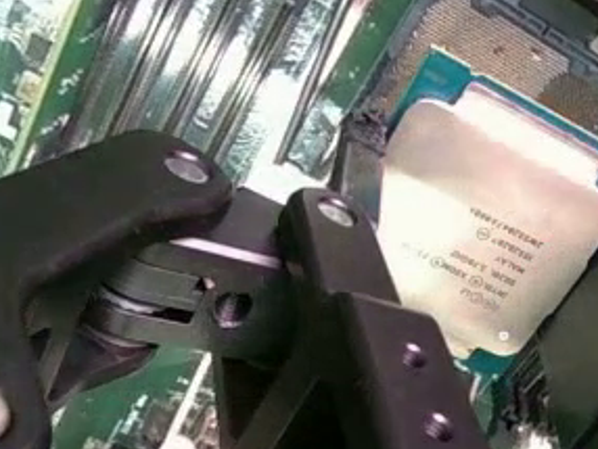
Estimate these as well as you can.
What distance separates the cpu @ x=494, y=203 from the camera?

14.3 centimetres.

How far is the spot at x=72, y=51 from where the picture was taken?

15.7 centimetres.

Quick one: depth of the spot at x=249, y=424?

10.6 centimetres.

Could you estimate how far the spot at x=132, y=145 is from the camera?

11.0 centimetres.

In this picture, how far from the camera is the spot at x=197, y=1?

17.3 centimetres.

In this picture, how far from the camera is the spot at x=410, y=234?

14.7 centimetres.

